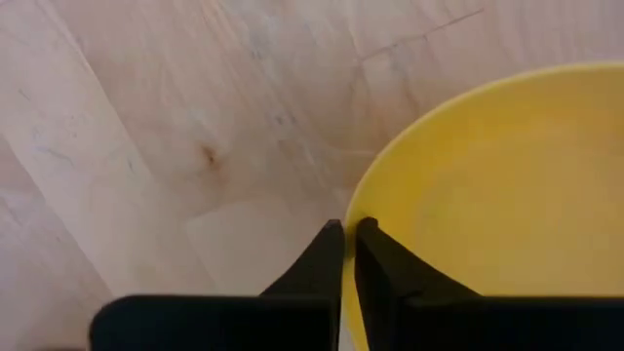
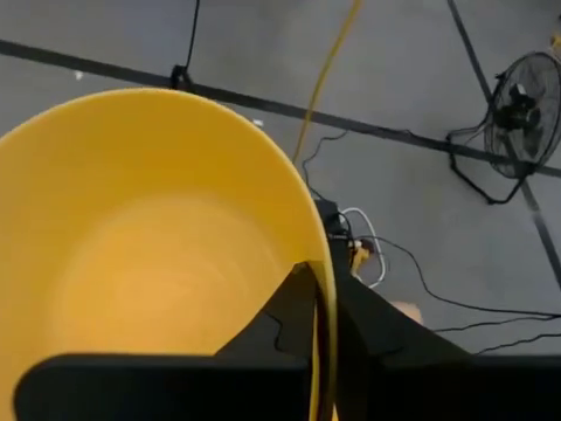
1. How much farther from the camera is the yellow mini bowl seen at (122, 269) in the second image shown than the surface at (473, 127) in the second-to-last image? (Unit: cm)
2.8
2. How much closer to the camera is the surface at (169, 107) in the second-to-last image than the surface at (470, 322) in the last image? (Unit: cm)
104.4
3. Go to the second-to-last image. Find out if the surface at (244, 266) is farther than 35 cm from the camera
no
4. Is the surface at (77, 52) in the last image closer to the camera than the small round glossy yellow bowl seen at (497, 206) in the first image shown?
no
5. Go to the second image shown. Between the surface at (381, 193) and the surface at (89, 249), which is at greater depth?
surface at (381, 193)
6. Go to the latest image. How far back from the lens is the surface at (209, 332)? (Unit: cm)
14.0
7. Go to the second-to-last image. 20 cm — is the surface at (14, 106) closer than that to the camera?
yes
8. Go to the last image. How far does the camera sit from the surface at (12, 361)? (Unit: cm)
12.5
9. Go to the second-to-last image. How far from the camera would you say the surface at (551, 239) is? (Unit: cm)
13.3
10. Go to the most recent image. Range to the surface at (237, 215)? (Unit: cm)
14.2
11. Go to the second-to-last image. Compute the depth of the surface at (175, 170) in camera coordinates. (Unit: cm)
12.9
